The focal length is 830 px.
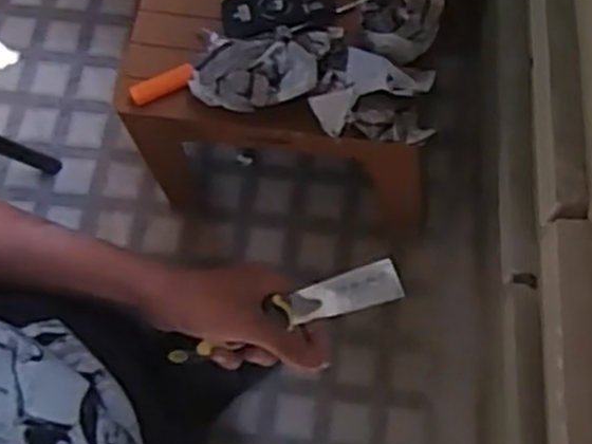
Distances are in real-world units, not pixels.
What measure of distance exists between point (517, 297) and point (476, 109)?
0.616 meters

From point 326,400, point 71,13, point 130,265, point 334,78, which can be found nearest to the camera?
point 130,265

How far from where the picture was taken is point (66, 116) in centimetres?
172.5

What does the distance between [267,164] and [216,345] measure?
103.3cm

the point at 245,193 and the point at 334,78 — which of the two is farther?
the point at 245,193

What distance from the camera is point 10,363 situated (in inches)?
16.59

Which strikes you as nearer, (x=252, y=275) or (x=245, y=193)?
(x=252, y=275)

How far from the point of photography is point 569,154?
79.7 cm

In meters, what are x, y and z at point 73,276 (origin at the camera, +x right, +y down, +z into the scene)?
(-0.149, 0.035, 0.591)

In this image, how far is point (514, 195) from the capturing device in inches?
42.94

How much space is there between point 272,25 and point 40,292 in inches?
29.36

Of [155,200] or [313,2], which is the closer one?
[313,2]

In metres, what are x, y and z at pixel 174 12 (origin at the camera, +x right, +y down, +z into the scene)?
(-0.186, -0.327, 1.288)

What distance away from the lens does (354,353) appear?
159.6cm

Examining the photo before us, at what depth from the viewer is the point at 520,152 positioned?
111.4 cm

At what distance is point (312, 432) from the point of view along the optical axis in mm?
1571

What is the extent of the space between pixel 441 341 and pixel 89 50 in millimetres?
939

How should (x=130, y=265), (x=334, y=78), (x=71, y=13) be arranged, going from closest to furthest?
(x=130, y=265) < (x=334, y=78) < (x=71, y=13)

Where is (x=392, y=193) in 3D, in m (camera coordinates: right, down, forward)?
(0.194, -0.057, 1.648)

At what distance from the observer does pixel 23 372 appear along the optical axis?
430mm

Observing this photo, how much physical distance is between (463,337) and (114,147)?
77.6 centimetres

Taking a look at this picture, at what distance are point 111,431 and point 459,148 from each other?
1.219m

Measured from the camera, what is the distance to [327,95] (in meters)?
1.112
